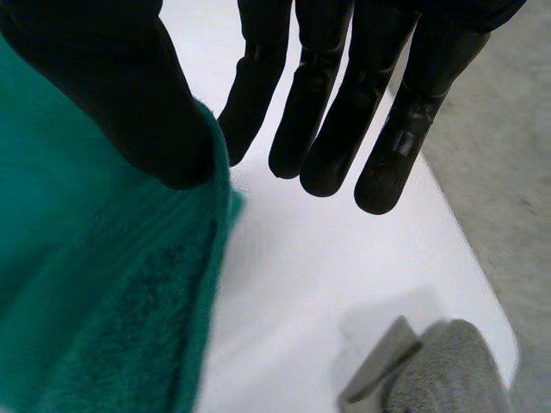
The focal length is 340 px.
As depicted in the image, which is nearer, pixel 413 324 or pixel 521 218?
pixel 413 324

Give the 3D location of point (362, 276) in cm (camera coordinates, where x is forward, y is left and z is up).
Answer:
(39.0, -10.3, -8.4)

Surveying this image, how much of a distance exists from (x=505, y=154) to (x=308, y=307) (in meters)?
0.437

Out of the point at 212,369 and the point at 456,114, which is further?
the point at 456,114

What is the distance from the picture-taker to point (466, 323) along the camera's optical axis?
40.6 centimetres

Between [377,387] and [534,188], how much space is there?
1.385 feet

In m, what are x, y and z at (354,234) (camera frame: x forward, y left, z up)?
(0.409, -0.098, -0.037)

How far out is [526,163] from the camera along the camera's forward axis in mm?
522

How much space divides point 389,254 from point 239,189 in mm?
228

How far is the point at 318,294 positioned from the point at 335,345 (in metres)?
0.050

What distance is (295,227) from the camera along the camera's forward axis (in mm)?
355

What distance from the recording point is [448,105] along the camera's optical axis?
0.576 meters

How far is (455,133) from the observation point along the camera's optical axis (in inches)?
22.85

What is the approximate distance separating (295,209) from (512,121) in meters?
0.403

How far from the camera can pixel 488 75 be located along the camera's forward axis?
0.526m

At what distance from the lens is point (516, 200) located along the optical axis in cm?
54.3

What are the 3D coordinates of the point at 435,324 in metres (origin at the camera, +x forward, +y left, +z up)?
(0.445, -0.215, -0.160)

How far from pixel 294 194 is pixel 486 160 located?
1.262ft

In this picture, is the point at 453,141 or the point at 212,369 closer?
the point at 212,369

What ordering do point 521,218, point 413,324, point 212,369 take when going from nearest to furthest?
point 212,369 < point 413,324 < point 521,218

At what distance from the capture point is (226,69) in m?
0.380

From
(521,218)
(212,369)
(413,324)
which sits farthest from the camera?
(521,218)

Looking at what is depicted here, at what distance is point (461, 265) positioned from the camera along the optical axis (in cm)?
55.9
